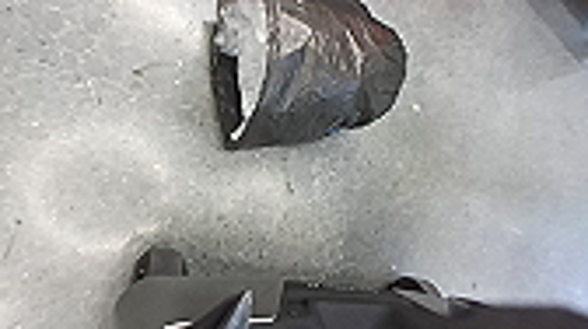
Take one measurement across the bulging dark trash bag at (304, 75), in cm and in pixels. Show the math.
Physical size ≈ 35.5 cm
Edge pixels: (215, 75), (404, 75)
Size in pixels = 404 - 215 = 189 px
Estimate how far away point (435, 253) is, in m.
0.91
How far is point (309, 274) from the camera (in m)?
0.72
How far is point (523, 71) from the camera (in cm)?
112.6
